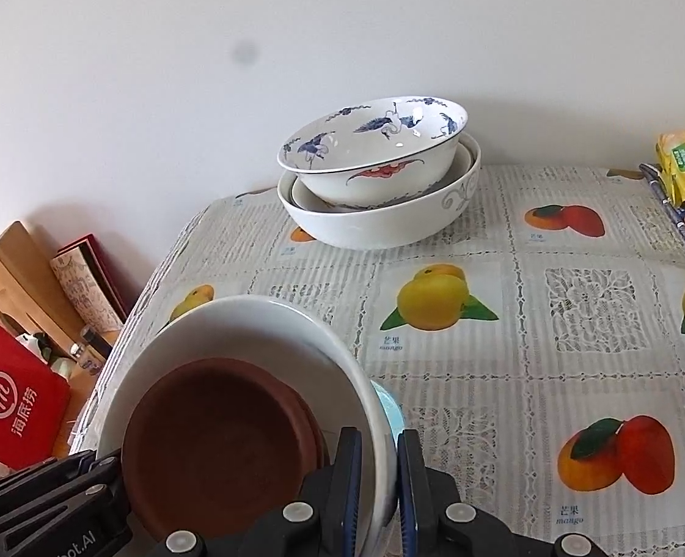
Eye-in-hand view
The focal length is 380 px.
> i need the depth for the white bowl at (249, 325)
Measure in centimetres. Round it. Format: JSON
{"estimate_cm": 14}
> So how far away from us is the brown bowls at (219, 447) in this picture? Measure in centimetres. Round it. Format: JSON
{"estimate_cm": 12}
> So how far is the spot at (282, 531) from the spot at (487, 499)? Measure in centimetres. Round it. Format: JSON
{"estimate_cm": 16}
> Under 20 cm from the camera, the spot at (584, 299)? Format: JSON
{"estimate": false}
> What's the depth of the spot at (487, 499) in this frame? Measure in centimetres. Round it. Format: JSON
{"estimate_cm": 17}
